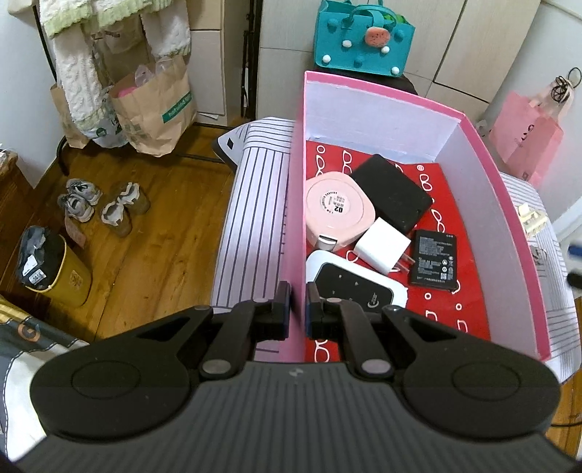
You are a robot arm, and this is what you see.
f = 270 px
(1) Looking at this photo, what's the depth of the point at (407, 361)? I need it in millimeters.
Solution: 65 millimeters
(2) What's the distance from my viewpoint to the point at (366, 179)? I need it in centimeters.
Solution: 28.2 centimeters
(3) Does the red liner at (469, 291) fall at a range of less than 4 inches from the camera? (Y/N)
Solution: N
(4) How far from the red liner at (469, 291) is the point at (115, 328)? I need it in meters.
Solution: 0.975 meters
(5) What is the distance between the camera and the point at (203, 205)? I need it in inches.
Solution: 41.2 inches
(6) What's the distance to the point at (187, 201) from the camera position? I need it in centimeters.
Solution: 104.6 centimeters
